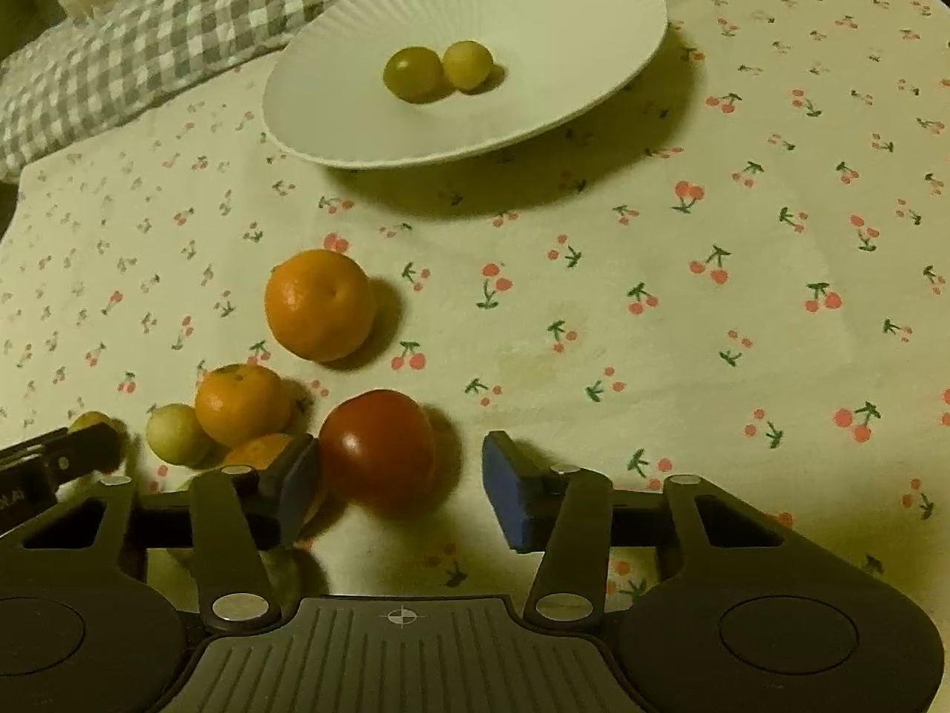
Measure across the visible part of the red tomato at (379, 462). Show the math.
Physical size: about 3.8 cm
Opposite edges: (372, 391), (385, 512)
Size in pixels = sqrt((385 - 372)^2 + (512 - 391)^2) = 122 px
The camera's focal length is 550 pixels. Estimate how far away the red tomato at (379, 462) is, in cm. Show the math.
Depth = focal length * physical size / size in pixels = 550 * 3.8 / 122 = 17.1 cm
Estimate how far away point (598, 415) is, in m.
0.16
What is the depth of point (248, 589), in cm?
6.1
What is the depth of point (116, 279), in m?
0.30
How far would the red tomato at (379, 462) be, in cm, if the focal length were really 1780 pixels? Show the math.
Depth = focal length * physical size / size in pixels = 1780 * 3.8 / 122 = 55.4 cm
